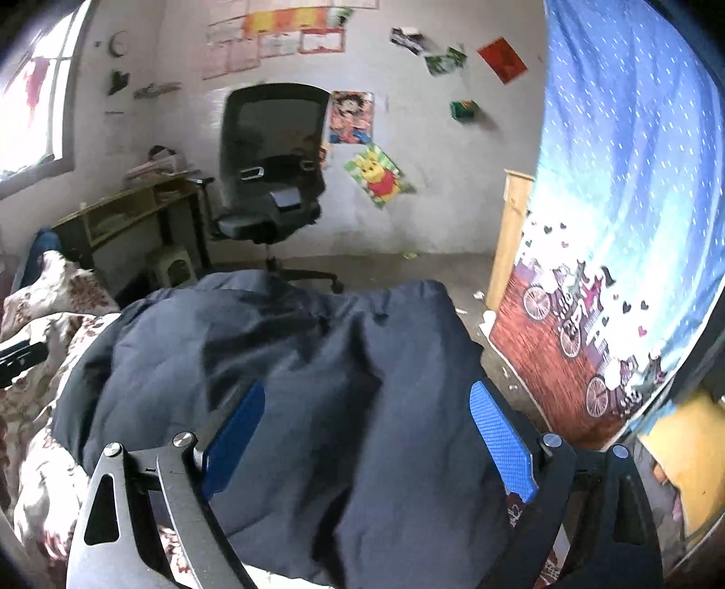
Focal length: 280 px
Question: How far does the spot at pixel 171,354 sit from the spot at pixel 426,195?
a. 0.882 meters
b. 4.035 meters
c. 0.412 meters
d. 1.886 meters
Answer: d. 1.886 meters

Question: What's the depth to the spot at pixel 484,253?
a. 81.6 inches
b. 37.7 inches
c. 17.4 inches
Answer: a. 81.6 inches

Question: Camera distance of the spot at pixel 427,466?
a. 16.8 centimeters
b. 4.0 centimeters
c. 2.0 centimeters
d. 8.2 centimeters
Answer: a. 16.8 centimeters

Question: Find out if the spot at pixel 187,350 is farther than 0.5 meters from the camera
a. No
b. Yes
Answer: a. No

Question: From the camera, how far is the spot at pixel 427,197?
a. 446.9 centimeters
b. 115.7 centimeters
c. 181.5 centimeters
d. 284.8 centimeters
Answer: c. 181.5 centimeters

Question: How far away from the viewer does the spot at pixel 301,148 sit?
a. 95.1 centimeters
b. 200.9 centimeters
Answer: a. 95.1 centimeters

